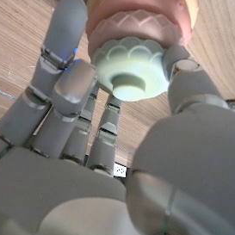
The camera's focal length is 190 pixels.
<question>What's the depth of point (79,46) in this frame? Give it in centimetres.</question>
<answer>22.4 cm</answer>
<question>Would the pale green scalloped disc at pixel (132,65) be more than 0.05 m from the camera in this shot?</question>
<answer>Yes</answer>
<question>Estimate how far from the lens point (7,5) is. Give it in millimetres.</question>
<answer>181 mm</answer>
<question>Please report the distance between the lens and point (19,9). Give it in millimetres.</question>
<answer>185 mm</answer>
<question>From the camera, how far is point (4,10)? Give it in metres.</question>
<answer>0.188 m</answer>
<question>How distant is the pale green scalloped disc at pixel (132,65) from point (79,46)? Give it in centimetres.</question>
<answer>12.5 cm</answer>
